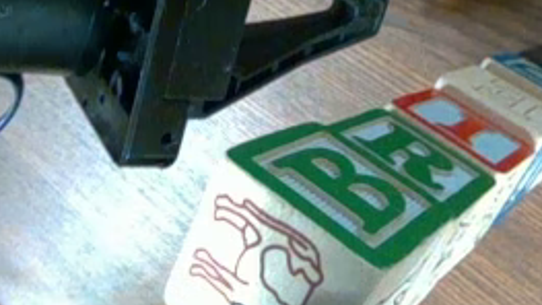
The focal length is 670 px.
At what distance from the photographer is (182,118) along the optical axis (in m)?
0.152

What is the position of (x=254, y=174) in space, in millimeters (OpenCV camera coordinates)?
(-3, 3, 107)

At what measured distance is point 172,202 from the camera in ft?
1.056

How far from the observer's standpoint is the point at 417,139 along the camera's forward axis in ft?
0.463

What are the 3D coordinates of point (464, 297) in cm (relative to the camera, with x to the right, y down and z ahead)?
(6.9, 5.1, 24.4)

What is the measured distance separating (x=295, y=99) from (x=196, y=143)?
5.8cm

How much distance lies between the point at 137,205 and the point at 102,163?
0.102ft

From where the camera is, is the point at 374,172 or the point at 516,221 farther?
the point at 516,221

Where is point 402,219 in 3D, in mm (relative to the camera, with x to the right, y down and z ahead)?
(22, 11, 113)

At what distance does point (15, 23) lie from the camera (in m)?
0.145

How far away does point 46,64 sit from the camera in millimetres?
159

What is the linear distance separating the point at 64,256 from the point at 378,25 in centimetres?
23.8

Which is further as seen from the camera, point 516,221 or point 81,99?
point 516,221

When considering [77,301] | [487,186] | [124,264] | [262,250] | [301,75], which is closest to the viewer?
[262,250]

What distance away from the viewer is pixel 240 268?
108 mm

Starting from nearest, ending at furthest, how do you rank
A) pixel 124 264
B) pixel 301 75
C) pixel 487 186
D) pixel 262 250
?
pixel 262 250, pixel 487 186, pixel 301 75, pixel 124 264

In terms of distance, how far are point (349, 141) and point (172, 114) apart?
43mm

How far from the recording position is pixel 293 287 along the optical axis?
0.340 ft

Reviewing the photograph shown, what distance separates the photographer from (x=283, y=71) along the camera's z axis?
0.674ft

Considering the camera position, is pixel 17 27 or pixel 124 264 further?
pixel 124 264

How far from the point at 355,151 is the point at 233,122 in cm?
16.9

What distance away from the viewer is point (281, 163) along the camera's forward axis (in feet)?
0.370

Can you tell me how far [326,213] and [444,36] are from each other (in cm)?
14.6
